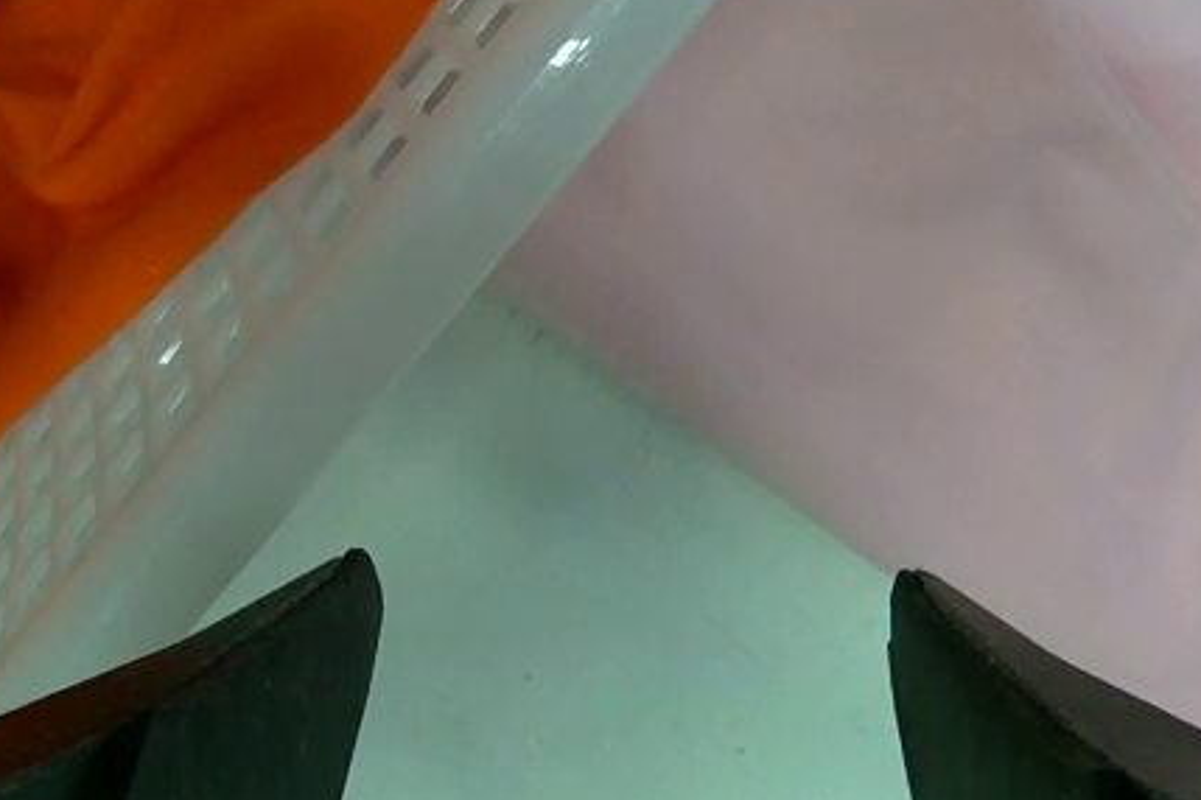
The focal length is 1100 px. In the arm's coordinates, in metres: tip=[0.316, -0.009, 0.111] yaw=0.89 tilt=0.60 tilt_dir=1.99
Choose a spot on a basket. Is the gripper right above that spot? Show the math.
Basket: pixel (538, 62)
Going straight down, the gripper lands at: (510, 383)
Gap right in the image ~ -0.009 m (as if seen from straight overhead; perspective puts the point's pixel right of the landing spot)
Gap up in the image ~ 0.067 m
Image right, in the arm's axes = (cos(yaw), sin(yaw)) = (cos(0.89), sin(0.89)) = (0.629, 0.777)
Image up, in the arm's axes = (-sin(yaw), cos(yaw)) = (-0.777, 0.629)
Move = gap right * image right + gap up * image up = -0.009 * (0.629, 0.777) + 0.067 * (-0.777, 0.629) = (-0.058, 0.035) m
New position = tip + move = (0.316, -0.009) + (-0.058, 0.035) = (0.258, 0.026) m
Length of the move = sqrt((-0.058)**2 + 0.035**2) = 0.068 m
Lined up (within 0.02 m)? 0.068 >= 0.02, so no
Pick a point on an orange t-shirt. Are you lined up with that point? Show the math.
Orange t-shirt: pixel (93, 34)
Going straight down, the gripper lands at: (510, 383)
Gap right in the image ~ -0.065 m
Gap up in the image ~ 0.071 m
Image right, in the arm's axes = (cos(yaw), sin(yaw)) = (cos(0.89), sin(0.89)) = (0.629, 0.777)
Image up, in the arm's axes = (-sin(yaw), cos(yaw)) = (-0.777, 0.629)
Move = gap right * image right + gap up * image up = -0.065 * (0.629, 0.777) + 0.071 * (-0.777, 0.629) = (-0.096, -0.006) m
New position = tip + move = (0.316, -0.009) + (-0.096, -0.006) = (0.220, -0.015) m
Length of the move = sqrt((-0.096)**2 + (-0.006)**2) = 0.096 m
Lined up (within 0.02 m)? 0.096 >= 0.02, so no
